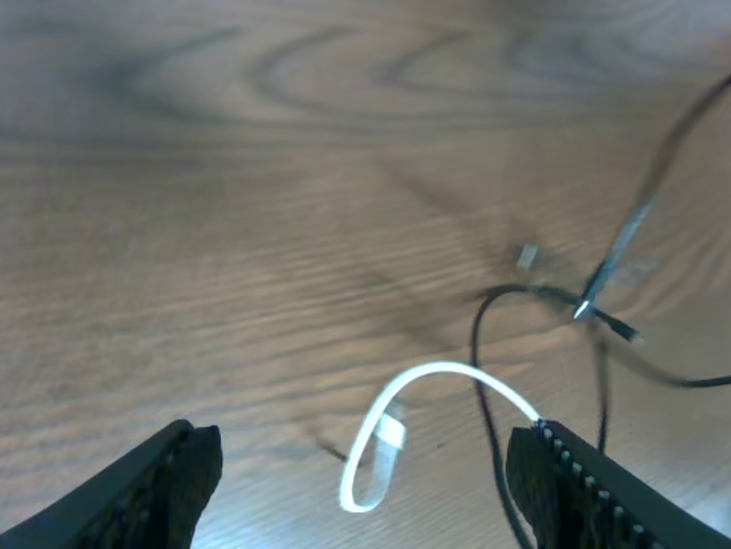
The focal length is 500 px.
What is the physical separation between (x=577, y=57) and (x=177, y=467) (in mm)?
537

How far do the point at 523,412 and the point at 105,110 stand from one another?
347 mm

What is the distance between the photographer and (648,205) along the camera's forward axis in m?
0.484

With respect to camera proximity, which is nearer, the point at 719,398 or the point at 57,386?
the point at 57,386

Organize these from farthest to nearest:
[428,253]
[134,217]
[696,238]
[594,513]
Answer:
[696,238] > [428,253] > [134,217] > [594,513]

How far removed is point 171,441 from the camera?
0.261ft

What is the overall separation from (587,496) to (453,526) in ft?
0.964

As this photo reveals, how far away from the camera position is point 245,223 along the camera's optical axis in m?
0.314

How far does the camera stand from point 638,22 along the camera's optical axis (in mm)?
548

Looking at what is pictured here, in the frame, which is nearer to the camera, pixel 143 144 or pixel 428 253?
pixel 143 144

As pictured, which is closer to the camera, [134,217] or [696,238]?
[134,217]

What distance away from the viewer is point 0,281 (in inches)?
9.98

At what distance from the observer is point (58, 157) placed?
27.7 centimetres

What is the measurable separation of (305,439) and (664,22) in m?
0.615

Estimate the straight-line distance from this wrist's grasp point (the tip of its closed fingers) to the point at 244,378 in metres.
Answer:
0.212

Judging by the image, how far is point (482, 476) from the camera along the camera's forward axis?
344 mm

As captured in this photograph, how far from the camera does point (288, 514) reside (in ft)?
0.940

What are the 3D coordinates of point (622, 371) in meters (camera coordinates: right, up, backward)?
(0.220, -0.083, -0.421)

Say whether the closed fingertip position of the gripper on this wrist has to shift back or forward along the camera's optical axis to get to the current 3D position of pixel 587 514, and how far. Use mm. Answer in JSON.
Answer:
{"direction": "back", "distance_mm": 33}

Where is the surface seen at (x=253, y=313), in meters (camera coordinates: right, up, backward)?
(-0.068, -0.024, -0.303)

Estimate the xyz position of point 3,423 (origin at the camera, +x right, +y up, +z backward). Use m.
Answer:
(-0.178, -0.073, -0.241)

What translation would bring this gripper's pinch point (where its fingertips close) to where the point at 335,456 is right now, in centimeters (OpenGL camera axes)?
(-1.8, -7.9, -21.0)

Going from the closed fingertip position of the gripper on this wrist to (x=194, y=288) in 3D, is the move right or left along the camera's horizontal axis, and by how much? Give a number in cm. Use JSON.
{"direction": "left", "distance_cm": 10.0}

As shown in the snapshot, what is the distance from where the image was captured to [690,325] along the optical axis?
18.60 inches

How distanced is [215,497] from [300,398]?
2.81 inches

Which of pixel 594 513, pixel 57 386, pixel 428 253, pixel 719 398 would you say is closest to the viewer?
pixel 594 513

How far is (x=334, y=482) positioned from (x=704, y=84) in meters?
0.611
